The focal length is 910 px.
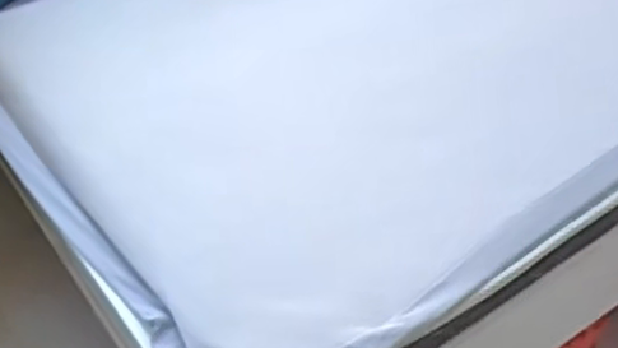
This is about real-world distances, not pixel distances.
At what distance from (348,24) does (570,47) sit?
0.404 metres

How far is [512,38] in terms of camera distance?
1.675 m

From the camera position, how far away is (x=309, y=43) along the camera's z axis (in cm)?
167.4

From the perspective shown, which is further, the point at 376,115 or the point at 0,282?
the point at 0,282

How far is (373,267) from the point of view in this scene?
1.213 metres

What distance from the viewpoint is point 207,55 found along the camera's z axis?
65.59 inches

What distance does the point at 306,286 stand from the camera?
120.2 cm

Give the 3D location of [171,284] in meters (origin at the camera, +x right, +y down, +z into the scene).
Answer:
(-0.181, 0.144, 1.201)

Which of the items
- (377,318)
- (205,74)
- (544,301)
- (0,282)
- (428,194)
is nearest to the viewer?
(377,318)

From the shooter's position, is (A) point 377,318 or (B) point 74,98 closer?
(A) point 377,318

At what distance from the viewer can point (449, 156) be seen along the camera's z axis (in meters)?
1.361

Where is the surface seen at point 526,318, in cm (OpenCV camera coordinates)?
(34.2, 22.5, 146.0)

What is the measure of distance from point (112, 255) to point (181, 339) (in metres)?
0.179

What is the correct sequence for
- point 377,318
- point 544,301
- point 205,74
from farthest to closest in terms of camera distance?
point 205,74
point 544,301
point 377,318

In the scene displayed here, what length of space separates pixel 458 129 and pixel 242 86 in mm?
396

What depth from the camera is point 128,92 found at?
5.201ft

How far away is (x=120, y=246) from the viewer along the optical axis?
1261 millimetres

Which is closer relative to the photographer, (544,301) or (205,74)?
(544,301)

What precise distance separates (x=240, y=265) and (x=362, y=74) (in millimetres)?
494

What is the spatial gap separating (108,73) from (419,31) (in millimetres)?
578

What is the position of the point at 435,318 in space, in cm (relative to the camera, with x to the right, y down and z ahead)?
(15.0, 17.1, 110.6)

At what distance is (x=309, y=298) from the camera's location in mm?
1183

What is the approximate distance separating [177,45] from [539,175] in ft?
2.419
